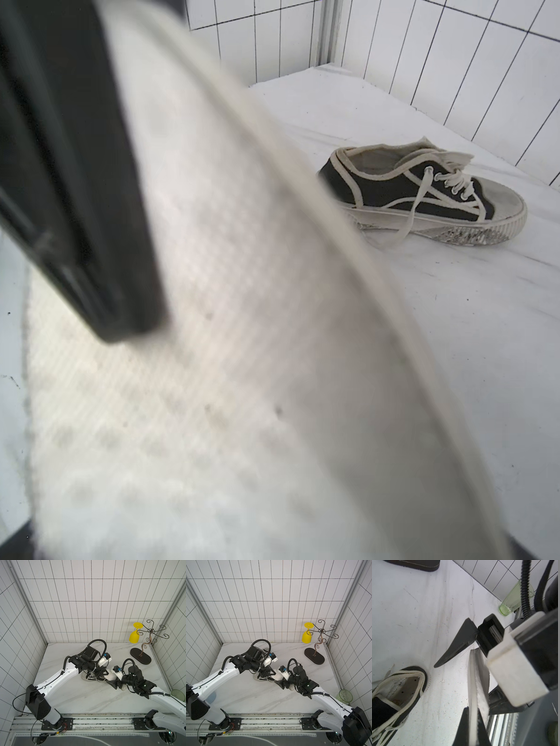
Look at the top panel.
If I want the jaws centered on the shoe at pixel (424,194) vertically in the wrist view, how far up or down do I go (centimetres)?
Up by 1.4 cm
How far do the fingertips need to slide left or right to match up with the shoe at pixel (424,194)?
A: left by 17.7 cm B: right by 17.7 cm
B
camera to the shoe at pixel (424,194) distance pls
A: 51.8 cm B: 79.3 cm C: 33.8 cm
C
